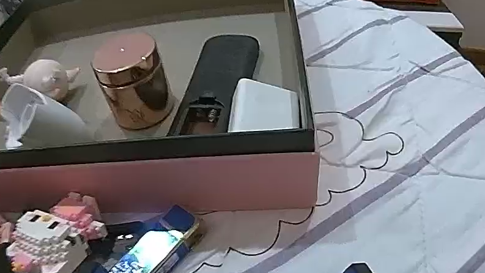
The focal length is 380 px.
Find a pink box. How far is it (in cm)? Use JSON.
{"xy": [133, 181], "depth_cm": 18.7}
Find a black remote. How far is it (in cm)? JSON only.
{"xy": [218, 83], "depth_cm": 24.0}
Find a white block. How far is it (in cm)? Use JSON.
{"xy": [267, 108], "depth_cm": 20.3}
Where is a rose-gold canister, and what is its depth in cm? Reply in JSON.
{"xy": [133, 83], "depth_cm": 21.7}
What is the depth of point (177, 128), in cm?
22.2
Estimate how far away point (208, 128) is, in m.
0.228
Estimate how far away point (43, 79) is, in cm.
25.0
